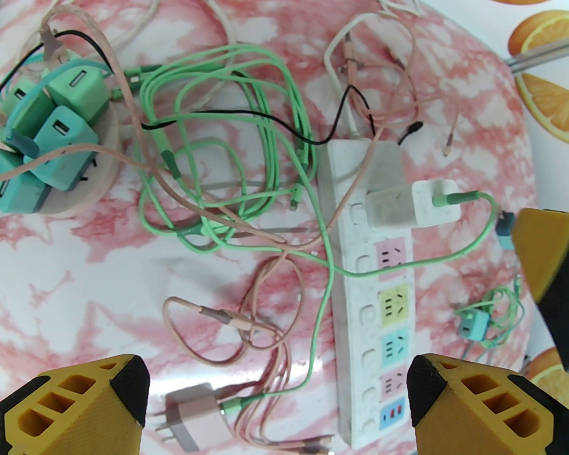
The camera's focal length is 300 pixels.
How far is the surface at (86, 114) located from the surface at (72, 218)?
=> 8.4 cm
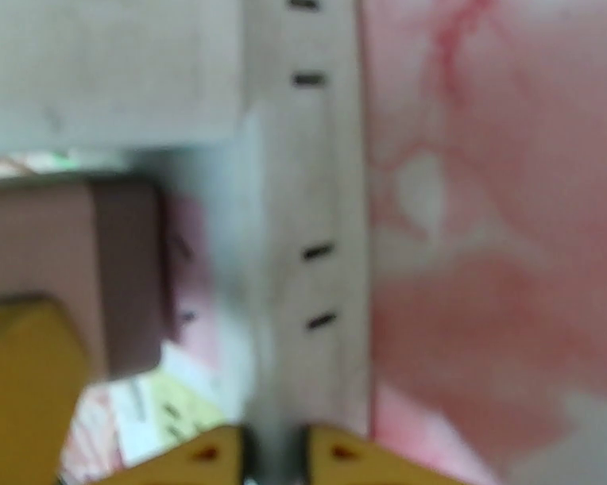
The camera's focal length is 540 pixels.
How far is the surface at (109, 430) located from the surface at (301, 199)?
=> 23.2 cm
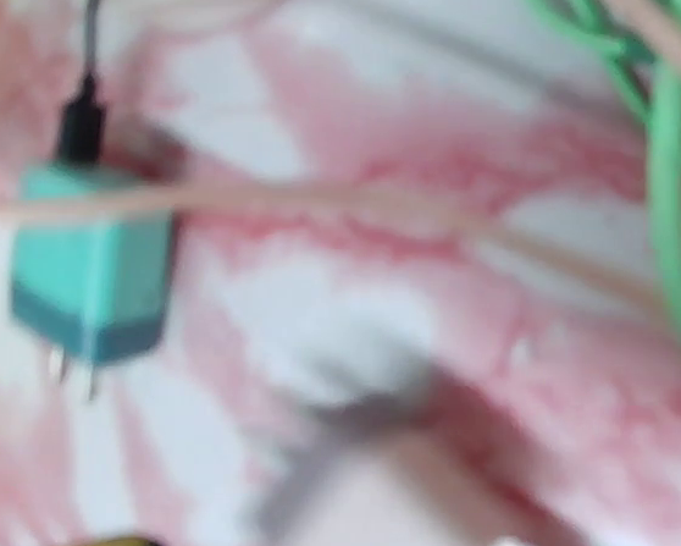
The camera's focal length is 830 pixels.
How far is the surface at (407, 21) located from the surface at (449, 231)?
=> 4.9 cm
